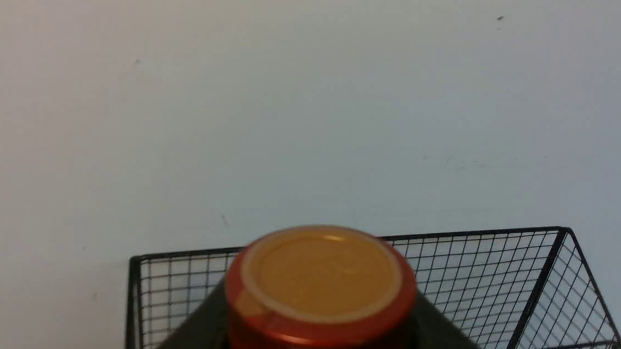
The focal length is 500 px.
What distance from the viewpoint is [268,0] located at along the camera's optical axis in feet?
1.090

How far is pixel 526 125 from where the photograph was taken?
44.4cm

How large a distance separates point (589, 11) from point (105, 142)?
1.263ft

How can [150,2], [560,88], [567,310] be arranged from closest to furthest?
[150,2], [560,88], [567,310]

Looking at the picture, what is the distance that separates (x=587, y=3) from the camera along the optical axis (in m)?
0.398

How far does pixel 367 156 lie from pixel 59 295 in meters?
0.273

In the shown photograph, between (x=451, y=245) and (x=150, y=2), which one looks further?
(x=451, y=245)

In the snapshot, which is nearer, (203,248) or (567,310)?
(203,248)

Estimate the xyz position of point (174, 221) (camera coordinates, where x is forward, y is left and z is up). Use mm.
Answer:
(394, 108, -37)

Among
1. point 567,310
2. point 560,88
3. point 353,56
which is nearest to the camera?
point 353,56

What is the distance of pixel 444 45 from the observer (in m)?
0.383

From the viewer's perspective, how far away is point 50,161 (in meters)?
0.344

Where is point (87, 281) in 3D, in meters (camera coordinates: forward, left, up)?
(0.399, 0.179, -0.086)

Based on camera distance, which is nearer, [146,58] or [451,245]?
[146,58]

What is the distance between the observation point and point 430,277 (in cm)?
49.8

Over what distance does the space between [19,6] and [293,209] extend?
0.239 m

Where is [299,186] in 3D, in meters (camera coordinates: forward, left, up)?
(0.411, 0.009, -0.010)

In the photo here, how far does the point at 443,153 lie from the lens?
0.435 m

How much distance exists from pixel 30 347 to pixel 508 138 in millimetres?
449

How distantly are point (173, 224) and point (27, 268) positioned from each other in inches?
4.43

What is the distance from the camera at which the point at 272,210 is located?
0.415 meters

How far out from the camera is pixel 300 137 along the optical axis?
38.9 cm

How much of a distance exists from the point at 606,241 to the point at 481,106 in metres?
0.266
